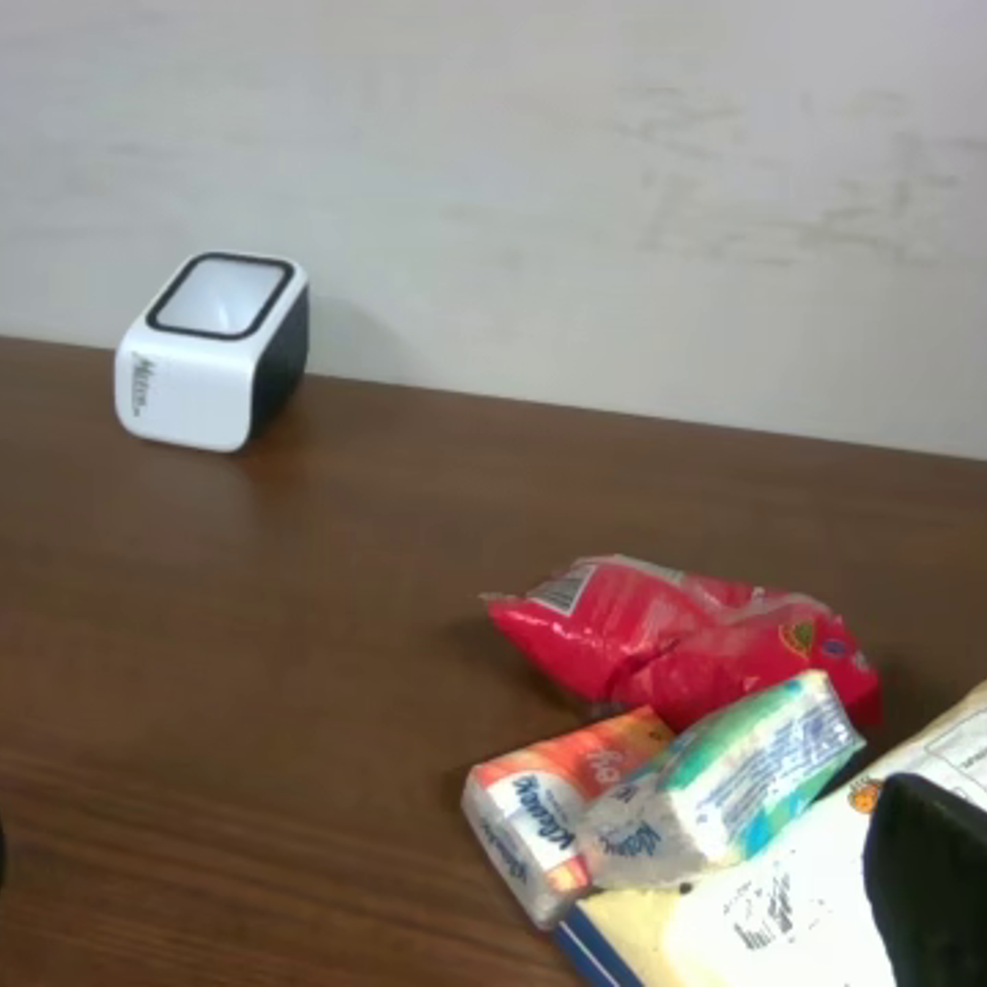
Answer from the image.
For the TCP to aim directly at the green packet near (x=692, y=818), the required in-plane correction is 6.5 centimeters to the right and 9.7 centimeters down.
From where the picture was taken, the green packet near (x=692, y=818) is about 22.3 centimeters away.
